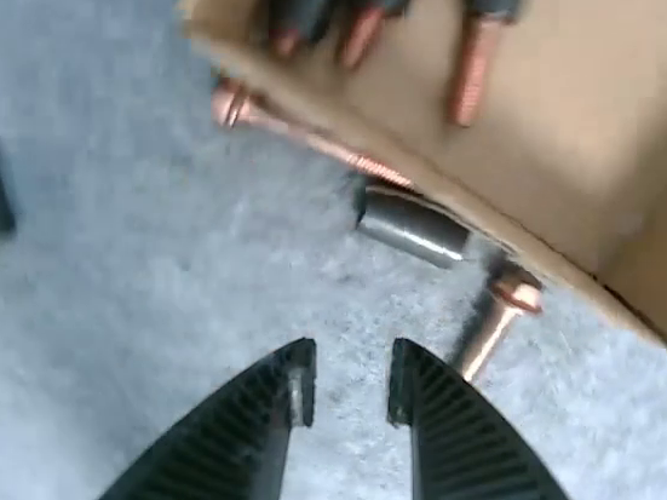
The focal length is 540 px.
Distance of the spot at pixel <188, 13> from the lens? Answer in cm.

12.2 centimetres.

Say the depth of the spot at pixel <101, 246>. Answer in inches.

7.5 inches.

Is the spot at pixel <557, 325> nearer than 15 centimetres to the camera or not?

No.

